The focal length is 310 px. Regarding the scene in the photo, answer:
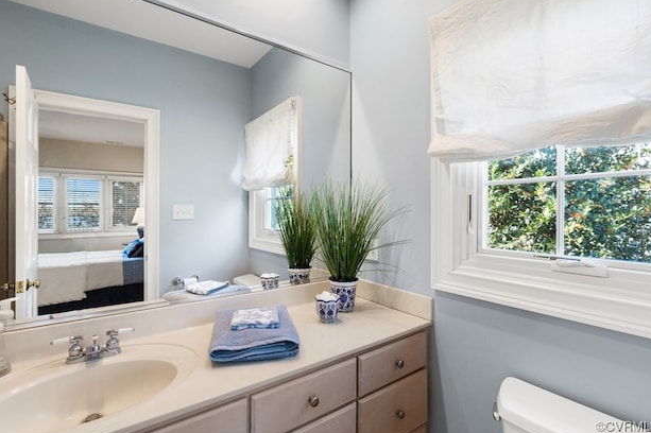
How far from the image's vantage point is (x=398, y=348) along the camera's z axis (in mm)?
1131

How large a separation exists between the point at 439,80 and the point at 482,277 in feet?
2.49

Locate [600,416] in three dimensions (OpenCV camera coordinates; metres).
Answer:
(0.72, 0.53, 0.82)

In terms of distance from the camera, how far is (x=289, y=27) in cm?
145

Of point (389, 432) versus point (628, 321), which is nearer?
point (628, 321)

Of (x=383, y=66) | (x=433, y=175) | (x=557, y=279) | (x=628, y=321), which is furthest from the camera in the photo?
(x=383, y=66)

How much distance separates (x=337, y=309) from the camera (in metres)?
1.22

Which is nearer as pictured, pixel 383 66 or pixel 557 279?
pixel 557 279

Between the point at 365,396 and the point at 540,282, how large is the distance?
68cm

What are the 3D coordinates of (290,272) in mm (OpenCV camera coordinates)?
(-171, 270, 1485)

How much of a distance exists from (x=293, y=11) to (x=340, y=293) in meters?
1.35

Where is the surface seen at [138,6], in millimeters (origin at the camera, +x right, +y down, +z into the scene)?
(-668, -748, 1075)

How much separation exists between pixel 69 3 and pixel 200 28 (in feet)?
1.34

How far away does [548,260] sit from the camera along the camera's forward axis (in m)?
1.02

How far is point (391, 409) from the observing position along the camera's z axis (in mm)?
1101

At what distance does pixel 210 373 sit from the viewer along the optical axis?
830 mm

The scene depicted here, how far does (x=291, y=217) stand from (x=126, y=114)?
0.77 metres

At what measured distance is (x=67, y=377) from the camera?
846mm

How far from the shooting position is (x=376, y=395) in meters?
1.06

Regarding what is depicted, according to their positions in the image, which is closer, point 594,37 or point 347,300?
point 594,37

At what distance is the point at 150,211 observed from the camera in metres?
1.14

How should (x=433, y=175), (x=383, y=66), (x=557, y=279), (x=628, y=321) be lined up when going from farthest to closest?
(x=383, y=66)
(x=433, y=175)
(x=557, y=279)
(x=628, y=321)

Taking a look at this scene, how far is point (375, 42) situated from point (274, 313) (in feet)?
4.40
